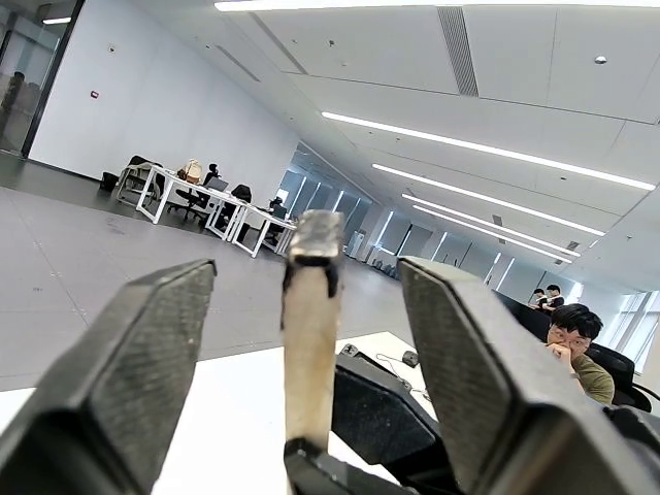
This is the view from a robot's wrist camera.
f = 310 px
(1) Depth estimate for the surface at (293,444), please. Report lengths in cm. Round it.
Solution: 10 cm
(2) How much deeper does the surface at (306,260) sit in the image than the surface at (616,433)? Report lengths in cm. Round it.
Solution: 3 cm
(3) Which sits in front relative to the camera, the surface at (463,335) or the surface at (270,476)?
Solution: The surface at (463,335)
(4) Determine whether the surface at (579,416) is positioned at a distance of less than 6.6 cm from the camera. Answer yes or no.
Solution: Yes
